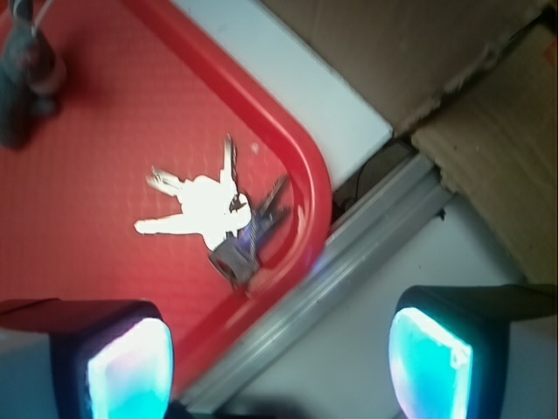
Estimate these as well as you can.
(1) At what distance from the camera does pixel [297, 385] appear? Give it in centimeters. Tell me briefly.
Solution: Maybe 15.9 cm.
(2) At what distance from the camera does pixel [327, 196] appear? Give it in centimeters. Tell me briefly.
Solution: Maybe 14.3 cm.
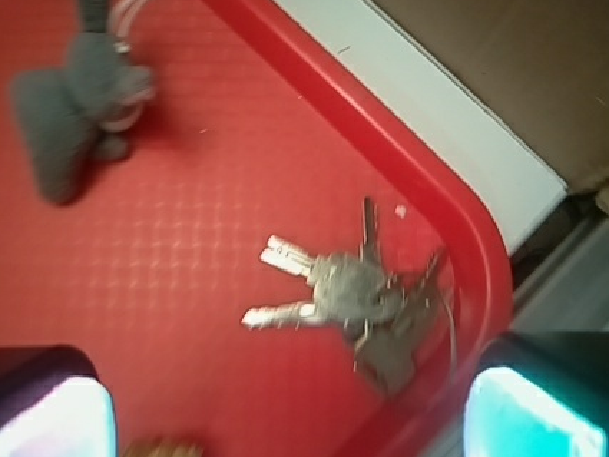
(3) At what distance from the camera does pixel [294, 132] appear? Give it in centimeters. Tell me briefly.
Solution: Maybe 21.0 cm.
(4) At what distance from the camera does pixel [194, 90] appear? Give it in centimeters. Tell me briefly.
Solution: Maybe 20.9 cm.
